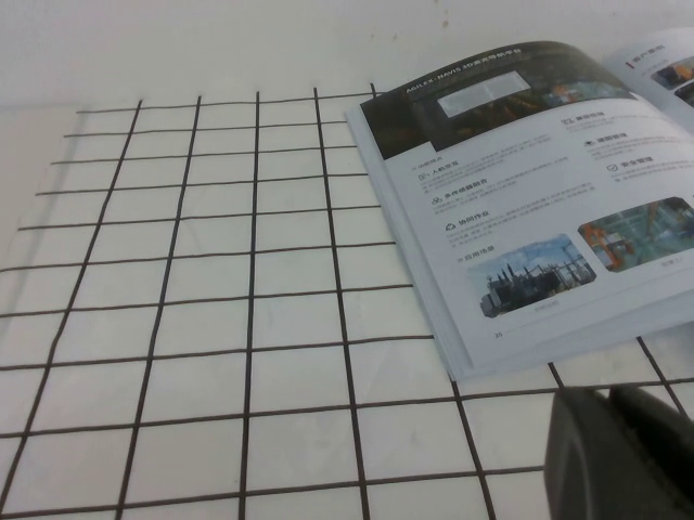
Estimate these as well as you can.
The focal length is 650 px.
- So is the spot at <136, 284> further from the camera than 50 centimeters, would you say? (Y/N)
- N
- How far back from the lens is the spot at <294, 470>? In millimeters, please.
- 281 millimeters
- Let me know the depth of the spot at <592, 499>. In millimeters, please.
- 78 millimeters
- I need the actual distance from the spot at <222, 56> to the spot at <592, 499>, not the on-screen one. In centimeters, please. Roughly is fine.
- 54 centimeters
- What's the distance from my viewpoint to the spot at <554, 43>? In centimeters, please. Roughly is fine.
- 56 centimeters
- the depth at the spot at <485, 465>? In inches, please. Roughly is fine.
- 11 inches
